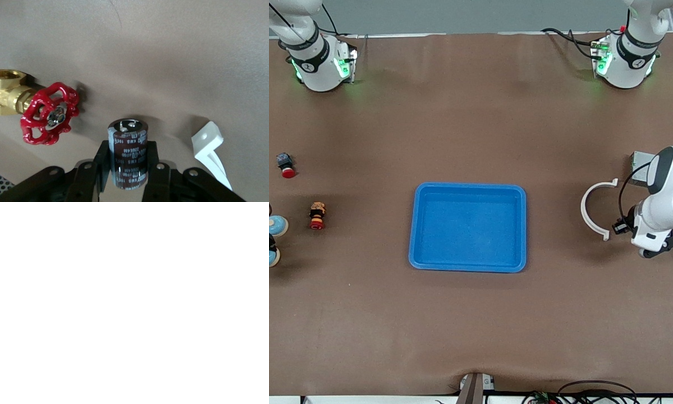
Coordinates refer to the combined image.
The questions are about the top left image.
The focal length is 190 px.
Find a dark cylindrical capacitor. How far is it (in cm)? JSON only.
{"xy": [127, 160], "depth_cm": 13.4}
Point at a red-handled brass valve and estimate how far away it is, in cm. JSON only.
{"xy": [49, 112], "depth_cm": 13.2}
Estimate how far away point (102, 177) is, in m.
0.12
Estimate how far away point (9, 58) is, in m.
0.17
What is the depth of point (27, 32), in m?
0.16
